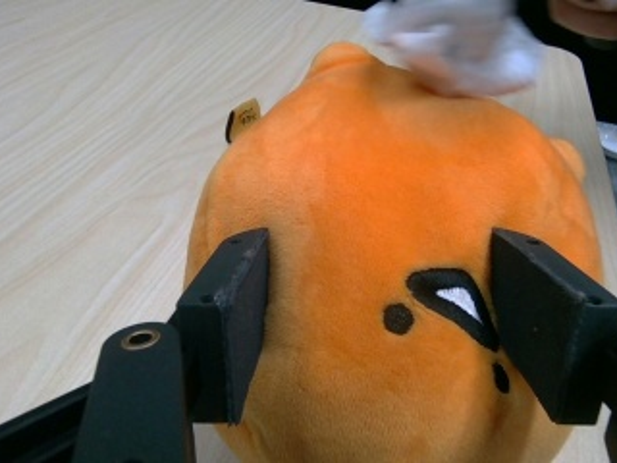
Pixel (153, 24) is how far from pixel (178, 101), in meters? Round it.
The direct distance between pixel (178, 101) and pixel (153, 24) works out to 0.14 m.

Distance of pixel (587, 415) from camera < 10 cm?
Yes.

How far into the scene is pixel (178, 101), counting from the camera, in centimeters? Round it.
Pixel (178, 101) sits 29 cm from the camera.

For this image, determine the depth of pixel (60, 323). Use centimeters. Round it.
The camera is separated from pixel (60, 323) by 17 cm.

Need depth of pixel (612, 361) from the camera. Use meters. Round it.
Pixel (612, 361) sits 0.06 m from the camera.

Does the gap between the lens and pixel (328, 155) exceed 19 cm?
No.

